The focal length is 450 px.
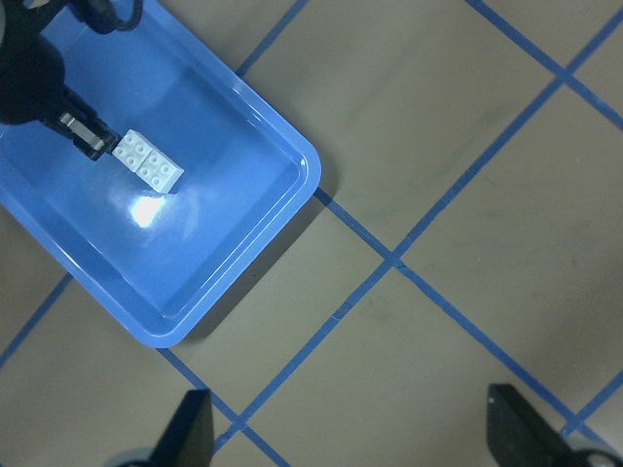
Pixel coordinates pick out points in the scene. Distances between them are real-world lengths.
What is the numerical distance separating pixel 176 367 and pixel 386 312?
23.4 cm

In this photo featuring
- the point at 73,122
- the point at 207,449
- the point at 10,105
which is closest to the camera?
the point at 207,449

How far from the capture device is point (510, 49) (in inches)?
16.95

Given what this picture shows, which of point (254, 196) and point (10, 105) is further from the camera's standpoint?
point (254, 196)

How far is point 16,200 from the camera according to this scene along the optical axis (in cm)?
47.6

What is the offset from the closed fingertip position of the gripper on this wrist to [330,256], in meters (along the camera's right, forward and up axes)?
(0.006, 0.302, 0.036)

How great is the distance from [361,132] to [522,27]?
18.0 centimetres

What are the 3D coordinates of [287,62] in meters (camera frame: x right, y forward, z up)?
(-0.026, 0.459, 0.175)

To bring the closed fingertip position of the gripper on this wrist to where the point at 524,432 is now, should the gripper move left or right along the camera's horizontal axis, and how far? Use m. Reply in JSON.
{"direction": "right", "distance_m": 0.044}

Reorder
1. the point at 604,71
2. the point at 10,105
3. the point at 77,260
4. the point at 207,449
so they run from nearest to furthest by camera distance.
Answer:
the point at 207,449 → the point at 10,105 → the point at 604,71 → the point at 77,260

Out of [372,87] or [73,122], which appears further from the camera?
[372,87]

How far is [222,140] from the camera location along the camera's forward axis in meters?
0.470

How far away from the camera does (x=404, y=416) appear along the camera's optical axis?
0.461 m

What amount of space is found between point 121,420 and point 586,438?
1.592ft

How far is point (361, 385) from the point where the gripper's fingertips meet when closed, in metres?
0.322

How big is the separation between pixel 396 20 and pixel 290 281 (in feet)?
0.921

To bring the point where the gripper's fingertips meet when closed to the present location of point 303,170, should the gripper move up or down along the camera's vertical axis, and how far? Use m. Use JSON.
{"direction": "up", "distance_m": 0.121}

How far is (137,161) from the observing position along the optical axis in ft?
1.510

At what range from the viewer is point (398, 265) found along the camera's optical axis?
454 millimetres

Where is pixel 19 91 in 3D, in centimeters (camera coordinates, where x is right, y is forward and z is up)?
(-21.7, 33.2, 10.6)

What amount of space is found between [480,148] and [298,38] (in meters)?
0.212

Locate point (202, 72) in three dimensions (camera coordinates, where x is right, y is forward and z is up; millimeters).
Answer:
(-113, 464, 167)

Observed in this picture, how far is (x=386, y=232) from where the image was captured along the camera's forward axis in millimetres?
454

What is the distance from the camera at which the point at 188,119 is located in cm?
47.4

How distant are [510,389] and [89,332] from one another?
1.579 ft

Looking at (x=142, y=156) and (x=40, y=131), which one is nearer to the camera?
(x=142, y=156)

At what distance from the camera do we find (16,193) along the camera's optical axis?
0.483m
